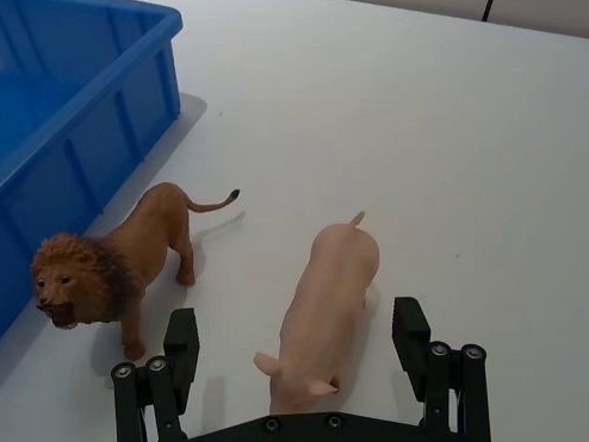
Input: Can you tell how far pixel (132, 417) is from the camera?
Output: Approximately 13.3 centimetres
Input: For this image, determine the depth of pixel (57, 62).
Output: Approximately 33.5 centimetres
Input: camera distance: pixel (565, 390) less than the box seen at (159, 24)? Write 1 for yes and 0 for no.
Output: 1
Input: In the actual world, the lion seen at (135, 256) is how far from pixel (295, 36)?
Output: Approximately 29.1 centimetres
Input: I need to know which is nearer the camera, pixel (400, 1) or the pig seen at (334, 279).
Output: The pig seen at (334, 279)
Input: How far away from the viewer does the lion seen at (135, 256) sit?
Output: Approximately 18.9 centimetres
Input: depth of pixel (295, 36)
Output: Approximately 40.9 centimetres
